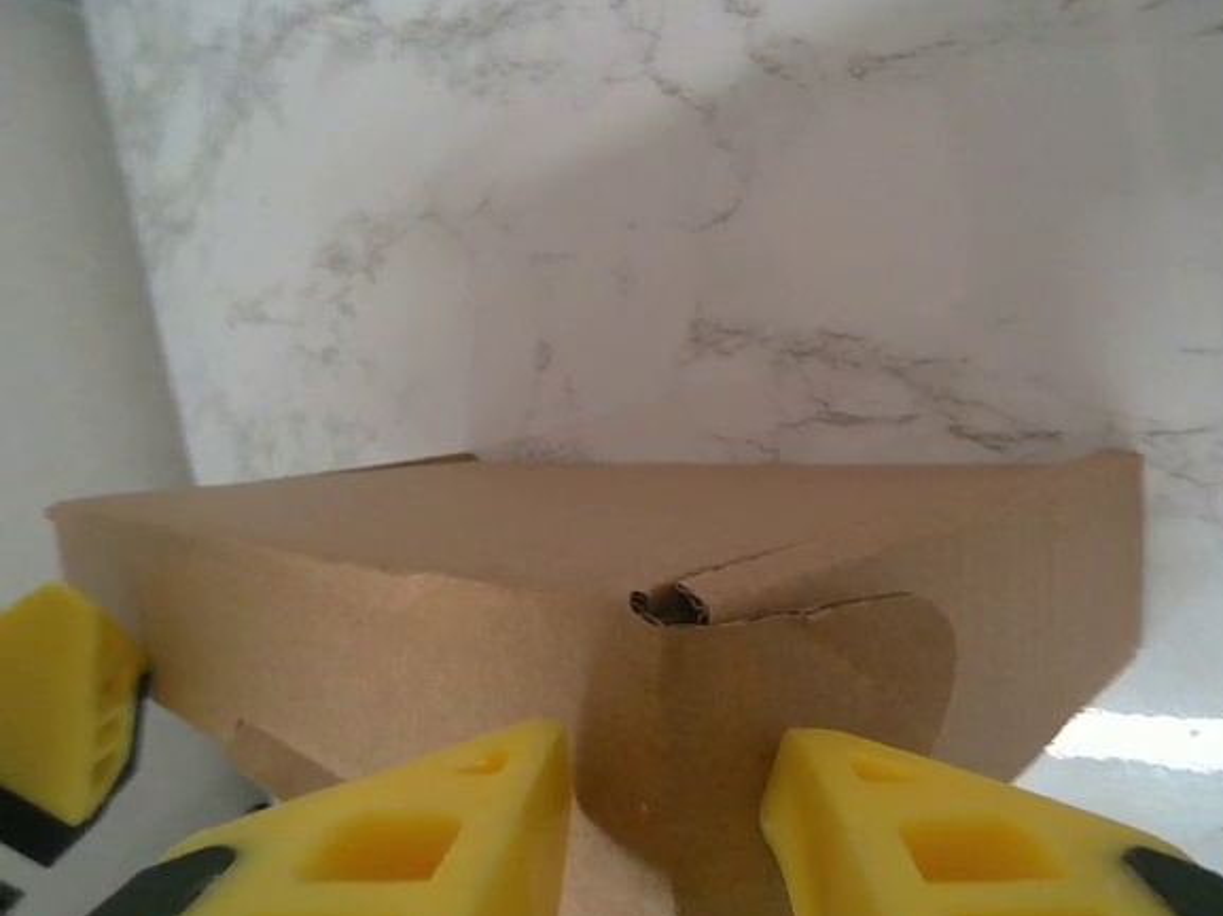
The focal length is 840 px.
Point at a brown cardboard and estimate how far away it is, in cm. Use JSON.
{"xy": [342, 622], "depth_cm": 13.7}
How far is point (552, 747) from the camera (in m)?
0.085
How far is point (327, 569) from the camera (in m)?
0.138
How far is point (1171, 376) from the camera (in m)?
0.191
